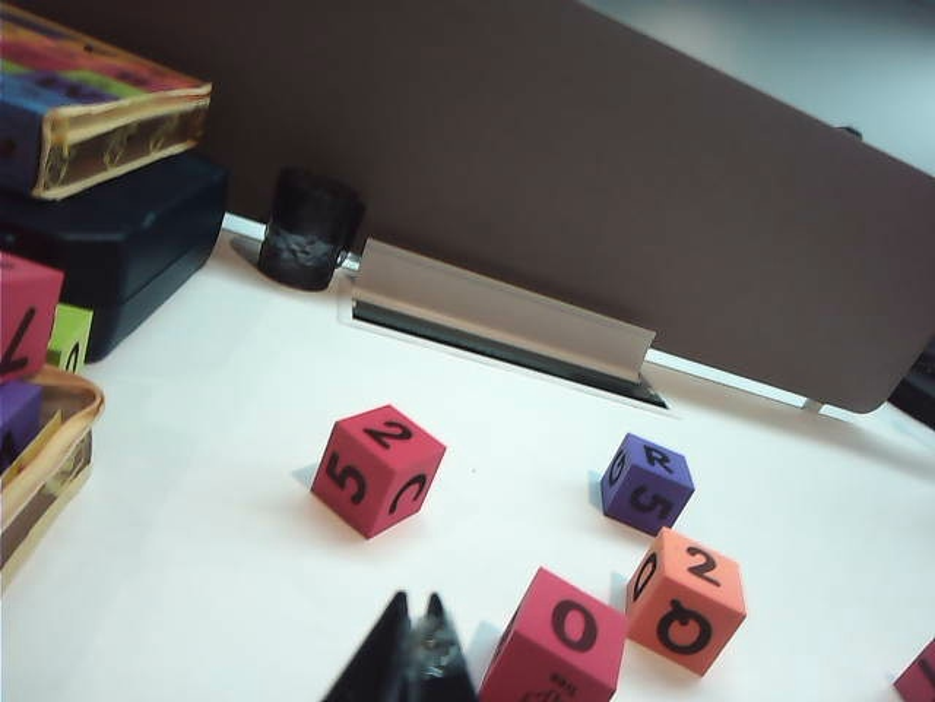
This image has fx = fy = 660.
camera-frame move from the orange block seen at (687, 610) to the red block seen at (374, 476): 7.0 in left, 3.1 in up and 0.3 in back
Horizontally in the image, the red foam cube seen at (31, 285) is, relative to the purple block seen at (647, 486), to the left.
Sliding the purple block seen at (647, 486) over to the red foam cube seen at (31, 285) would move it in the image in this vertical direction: up.
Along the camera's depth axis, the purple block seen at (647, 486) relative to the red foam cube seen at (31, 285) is farther.
